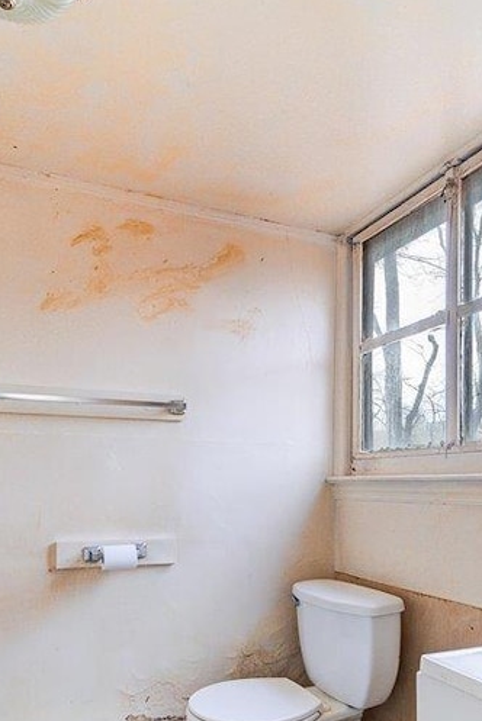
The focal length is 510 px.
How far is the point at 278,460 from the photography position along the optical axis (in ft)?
6.23

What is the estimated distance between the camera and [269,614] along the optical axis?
5.66 feet

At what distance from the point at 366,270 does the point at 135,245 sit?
0.88 meters

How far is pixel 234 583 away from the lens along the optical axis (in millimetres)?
1709

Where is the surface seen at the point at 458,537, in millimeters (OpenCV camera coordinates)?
(618, 509, 1391)

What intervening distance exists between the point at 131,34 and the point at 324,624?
5.26 feet

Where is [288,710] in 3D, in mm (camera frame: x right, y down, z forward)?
(136, 979, 1250)

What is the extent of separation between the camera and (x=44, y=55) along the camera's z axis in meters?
1.33

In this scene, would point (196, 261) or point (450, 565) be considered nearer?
point (450, 565)

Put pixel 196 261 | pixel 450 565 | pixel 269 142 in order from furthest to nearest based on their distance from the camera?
pixel 196 261 > pixel 269 142 > pixel 450 565

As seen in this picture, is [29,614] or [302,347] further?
[302,347]

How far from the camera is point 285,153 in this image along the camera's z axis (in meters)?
1.69

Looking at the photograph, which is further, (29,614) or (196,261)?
(196,261)

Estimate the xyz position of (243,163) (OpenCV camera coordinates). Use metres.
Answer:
(0.00, -0.54, 1.73)

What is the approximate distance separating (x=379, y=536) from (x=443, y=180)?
1.13 meters

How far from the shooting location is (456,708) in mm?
613

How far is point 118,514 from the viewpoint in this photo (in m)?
1.62

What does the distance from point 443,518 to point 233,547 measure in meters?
0.72

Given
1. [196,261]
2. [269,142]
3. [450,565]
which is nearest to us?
[450,565]

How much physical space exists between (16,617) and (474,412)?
1506 mm

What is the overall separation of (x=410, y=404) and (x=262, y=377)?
20.9 inches

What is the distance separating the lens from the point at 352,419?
2.02 metres

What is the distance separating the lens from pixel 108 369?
172 cm
